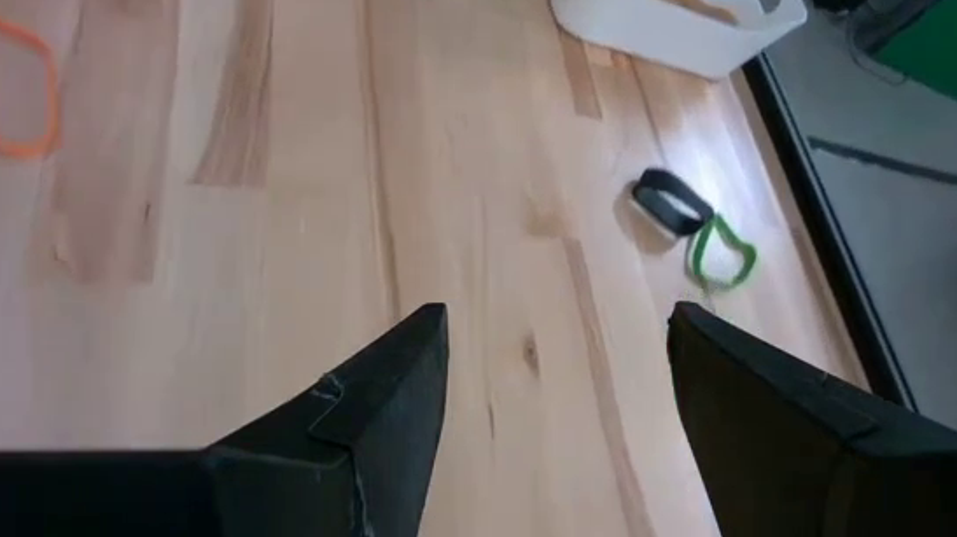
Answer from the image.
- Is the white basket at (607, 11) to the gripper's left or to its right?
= right
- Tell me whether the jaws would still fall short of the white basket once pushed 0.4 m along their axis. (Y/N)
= N
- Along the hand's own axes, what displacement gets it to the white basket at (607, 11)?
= 0.055 m to the right, 0.064 m up, 0.345 m forward
